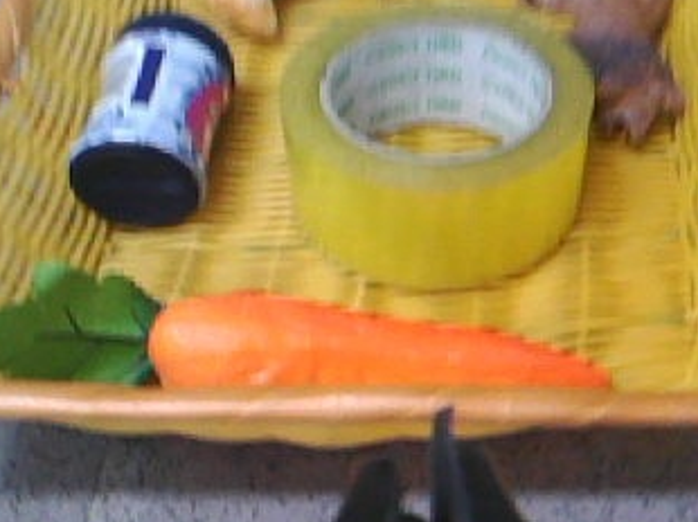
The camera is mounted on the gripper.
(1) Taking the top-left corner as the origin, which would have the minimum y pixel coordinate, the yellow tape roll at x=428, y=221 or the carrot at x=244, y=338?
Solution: the yellow tape roll
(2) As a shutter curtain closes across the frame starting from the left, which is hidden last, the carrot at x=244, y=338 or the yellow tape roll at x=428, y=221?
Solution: the yellow tape roll
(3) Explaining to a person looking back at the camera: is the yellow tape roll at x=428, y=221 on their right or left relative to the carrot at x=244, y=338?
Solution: left
